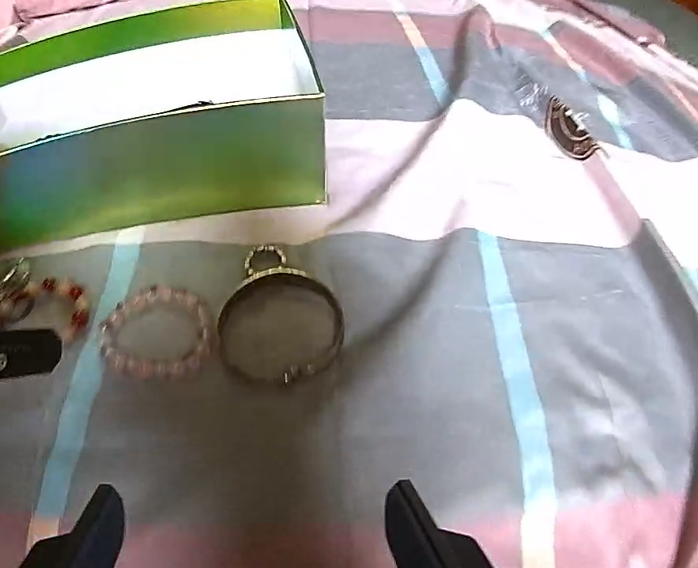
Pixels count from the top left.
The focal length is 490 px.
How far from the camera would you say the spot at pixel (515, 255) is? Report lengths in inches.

Around 10 inches.

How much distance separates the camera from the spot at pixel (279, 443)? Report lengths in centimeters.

Maybe 19 centimeters.

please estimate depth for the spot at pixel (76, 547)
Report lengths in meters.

0.07 meters from the camera.

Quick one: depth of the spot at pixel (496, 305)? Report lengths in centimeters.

It's 24 centimeters away.

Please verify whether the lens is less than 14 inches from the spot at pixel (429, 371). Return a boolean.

true

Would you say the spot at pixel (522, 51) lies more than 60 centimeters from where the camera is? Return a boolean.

false

